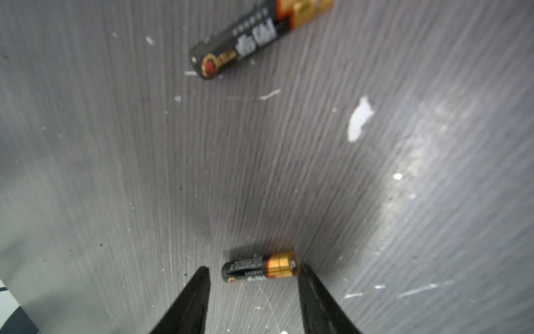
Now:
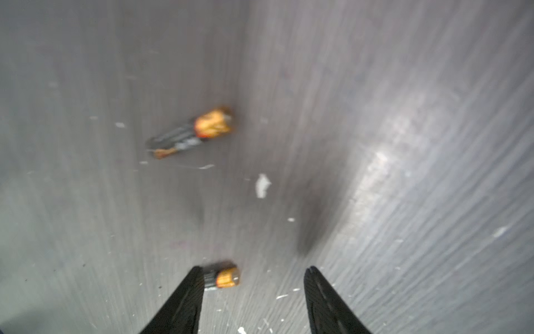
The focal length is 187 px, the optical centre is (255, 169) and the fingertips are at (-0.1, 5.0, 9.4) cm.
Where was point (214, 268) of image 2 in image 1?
[259, 252]
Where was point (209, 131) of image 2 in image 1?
[297, 2]
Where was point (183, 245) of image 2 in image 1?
[220, 219]
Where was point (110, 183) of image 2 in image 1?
[133, 135]
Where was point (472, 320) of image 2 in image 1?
out of view
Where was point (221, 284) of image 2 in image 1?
[275, 270]
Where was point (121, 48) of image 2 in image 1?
out of view
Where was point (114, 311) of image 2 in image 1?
[132, 299]
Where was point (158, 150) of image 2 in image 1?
[209, 57]
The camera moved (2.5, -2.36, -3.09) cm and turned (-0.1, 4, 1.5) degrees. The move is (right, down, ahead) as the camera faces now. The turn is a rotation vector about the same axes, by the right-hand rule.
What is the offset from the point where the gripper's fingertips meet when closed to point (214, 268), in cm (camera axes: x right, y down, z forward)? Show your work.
Same point in image 1: (259, 252)
Lens distortion: small
Corrected for the turn = (259, 252) rotated by (0.1, -4, -1.5) degrees = (248, 252)
Shift in x = 248 - 214 = 34 px
Pixels from centre = 248 - 255 = -7 px
Depth = (focal length · move right - pixels from centre · move ahead) / shift = (187 · 2.5 - (-7) · (-3.09)) / 34 = (467.5 - 21.63) / 34 = 445.87 / 34 = 13.1 cm
Right of the camera ≈ -2.8 cm
Down from the camera ≈ 6.5 cm
From the fingertips = (right, down, depth) - fingertips = (-2.8, 6.5, 13.1) - (-0.1, 5.0, 9.4) = (-2.7, 1.5, 3.7) cm
Between the fingers? no
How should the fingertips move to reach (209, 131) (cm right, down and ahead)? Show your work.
Same point in image 1: (297, 2)
Lens distortion: small
Corrected for the turn = (297, 2) rotated by (0.1, -4, -1.5) degrees = (279, 3)
Shift in y = 3 - 131 = -128 px
Pixels from centre = 3 - 169 = -166 px
Depth = (focal length · move down - pixels from centre · move ahead) / shift = (187 · (-2.36) - (-166) · (-3.09)) / (-128) = (-441.32 - 512.94) / (-128) = -954.26 / (-128) = 7.5 cm
Right of the camera = (x - centre x) · depth / focal length = (209 - 255) · 7.5 / 187 = -1.8 cm
Down from the camera = (y - centre y) · depth / focal length = (131 - 169) · 7.5 / 187 = -1.5 cm
From the fingertips = (right, down, depth) - fingertips = (-1.8, -1.5, 7.5) - (-0.1, 5.0, 9.4) = (-1.7, -6.5, -1.9) cm
Between the fingers? no
